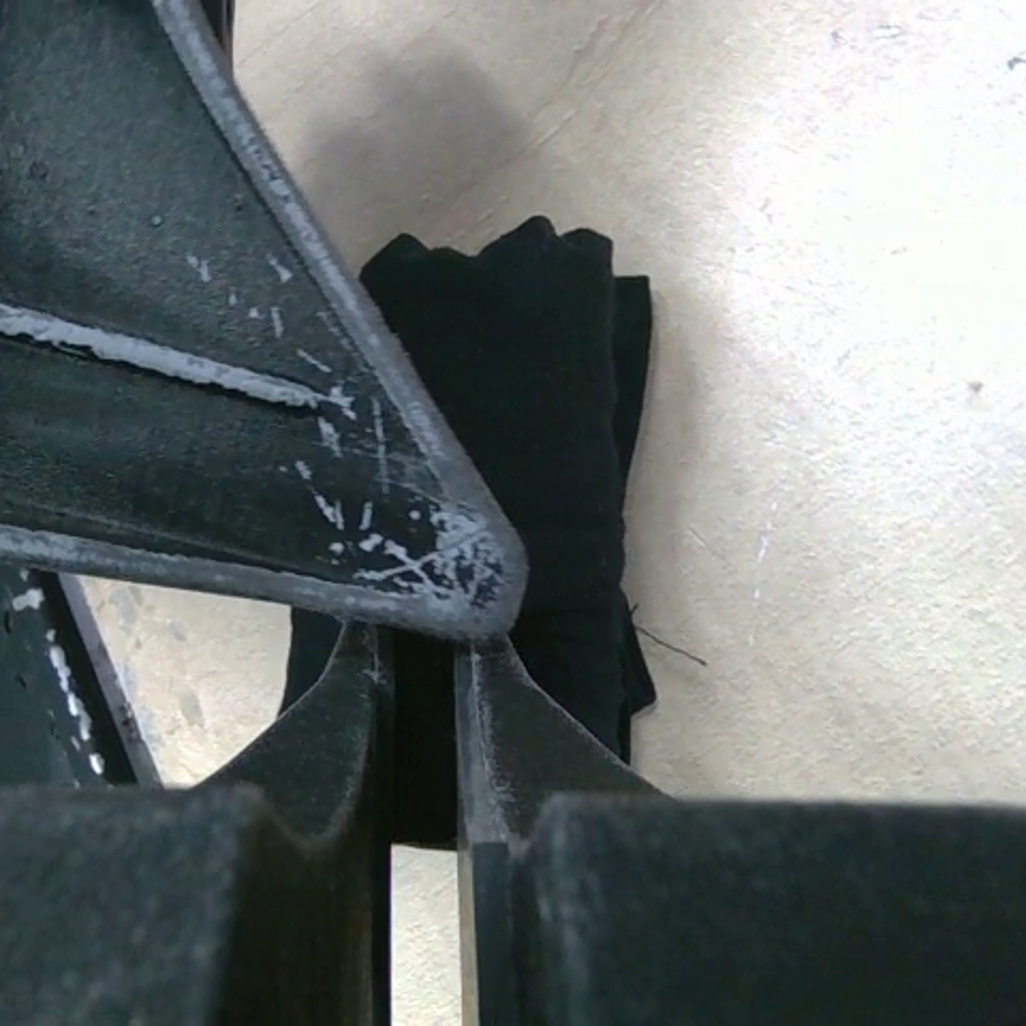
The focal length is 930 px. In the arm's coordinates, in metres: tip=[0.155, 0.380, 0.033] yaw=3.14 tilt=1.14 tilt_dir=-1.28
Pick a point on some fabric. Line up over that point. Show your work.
Fabric: at (520, 325)
Spot straight below the gripper: (431, 623)
Error right in the image ~ 0.011 m
Error up in the image ~ 0.052 m
Image right, in the arm's axes = (cos(yaw), sin(yaw)) = (cos(3.14), sin(3.14)) = (-1.000, 0.002)
Image up, in the arm's axes = (-sin(yaw), cos(yaw)) = (-0.002, -1.000)
Move = error right * image right + error up * image up = 0.011 * (-1.000, 0.002) + 0.052 * (-0.002, -1.000) = (-0.011, -0.052) m
Target = tip + move = (0.155, 0.380) + (-0.011, -0.052) = (0.144, 0.328) m
Distance to move = sqrt((-0.011)**2 + (-0.052)**2) = 0.053 m
Already lined up (within 0.02 m)? 0.053 >= 0.02, so no
